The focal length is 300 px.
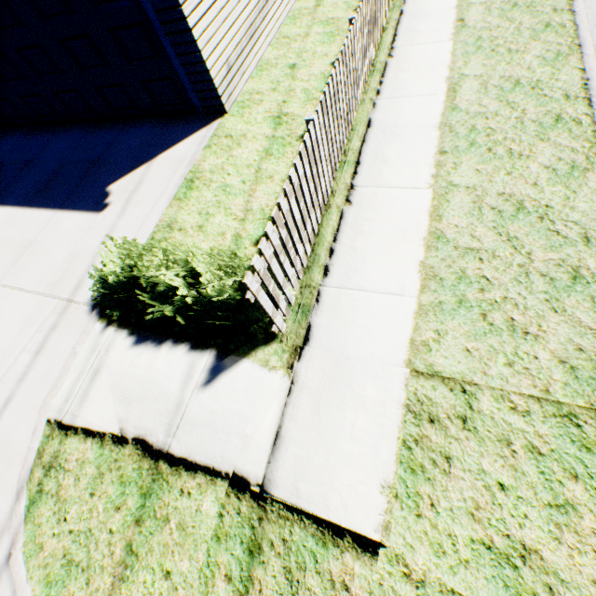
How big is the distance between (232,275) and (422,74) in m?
5.33

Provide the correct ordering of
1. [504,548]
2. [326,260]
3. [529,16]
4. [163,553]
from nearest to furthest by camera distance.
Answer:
1. [504,548]
2. [163,553]
3. [326,260]
4. [529,16]

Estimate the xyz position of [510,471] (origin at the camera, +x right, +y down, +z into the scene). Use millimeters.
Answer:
(1814, 1481, 2541)

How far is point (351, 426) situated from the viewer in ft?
9.84

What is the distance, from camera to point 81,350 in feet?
14.1

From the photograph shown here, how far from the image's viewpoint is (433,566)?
2.38 metres

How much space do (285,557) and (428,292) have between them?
298cm

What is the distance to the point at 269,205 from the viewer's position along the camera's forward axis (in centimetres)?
496

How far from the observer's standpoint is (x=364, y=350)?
3.33 metres

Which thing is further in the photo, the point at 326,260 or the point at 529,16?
the point at 529,16

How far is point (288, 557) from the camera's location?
8.59ft

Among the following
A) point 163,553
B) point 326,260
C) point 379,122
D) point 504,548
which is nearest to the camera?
point 504,548

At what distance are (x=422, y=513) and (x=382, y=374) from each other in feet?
3.97

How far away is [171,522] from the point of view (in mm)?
2957

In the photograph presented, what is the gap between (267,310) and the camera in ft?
10.4

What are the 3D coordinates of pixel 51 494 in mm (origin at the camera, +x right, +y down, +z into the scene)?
(-2790, 2231, 3375)

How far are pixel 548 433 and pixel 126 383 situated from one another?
4587 mm

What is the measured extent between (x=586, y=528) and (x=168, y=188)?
280 inches

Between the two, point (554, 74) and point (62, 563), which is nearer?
point (62, 563)

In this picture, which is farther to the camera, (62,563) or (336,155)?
(336,155)

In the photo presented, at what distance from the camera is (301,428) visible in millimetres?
3096

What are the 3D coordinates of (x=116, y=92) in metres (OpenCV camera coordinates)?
(-4.30, -4.88, 7.08)

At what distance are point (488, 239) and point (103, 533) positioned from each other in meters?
5.35
